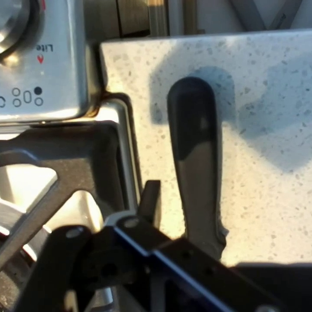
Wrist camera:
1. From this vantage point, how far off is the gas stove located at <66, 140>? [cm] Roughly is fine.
18 centimetres
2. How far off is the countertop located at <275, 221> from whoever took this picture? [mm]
235 millimetres
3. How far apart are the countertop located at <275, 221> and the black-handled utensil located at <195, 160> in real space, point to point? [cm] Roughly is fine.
9 centimetres
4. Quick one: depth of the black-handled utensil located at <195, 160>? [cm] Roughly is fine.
20 centimetres
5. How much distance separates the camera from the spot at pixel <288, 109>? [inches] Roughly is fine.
8 inches
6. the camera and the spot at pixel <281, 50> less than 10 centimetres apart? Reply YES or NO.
NO
